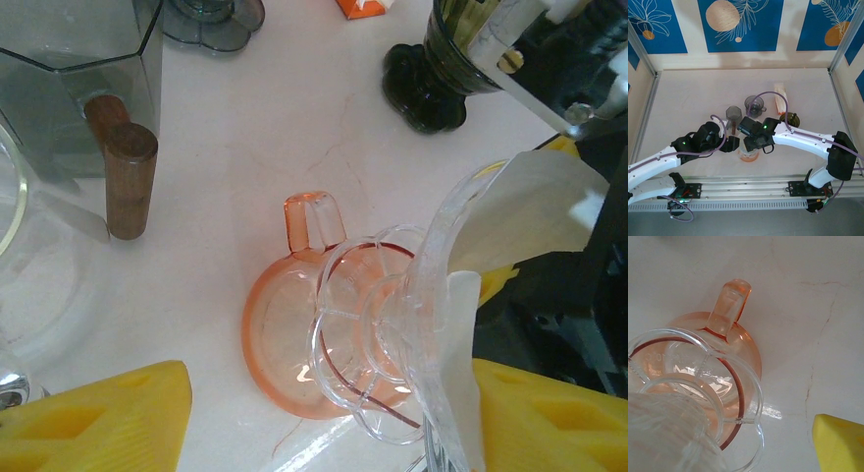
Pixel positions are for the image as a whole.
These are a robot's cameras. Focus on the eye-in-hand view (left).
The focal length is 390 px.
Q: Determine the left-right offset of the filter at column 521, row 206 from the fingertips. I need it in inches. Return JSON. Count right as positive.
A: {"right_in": 2.4}
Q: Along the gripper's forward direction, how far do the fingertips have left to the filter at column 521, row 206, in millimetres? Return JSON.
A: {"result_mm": 38}
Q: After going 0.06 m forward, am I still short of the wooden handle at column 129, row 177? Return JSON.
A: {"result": true}
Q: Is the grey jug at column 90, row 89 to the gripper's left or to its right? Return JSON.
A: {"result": "left"}
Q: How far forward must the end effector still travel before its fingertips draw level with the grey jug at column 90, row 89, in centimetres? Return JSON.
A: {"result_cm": 9.6}
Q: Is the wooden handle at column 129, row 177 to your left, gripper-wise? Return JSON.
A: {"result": true}
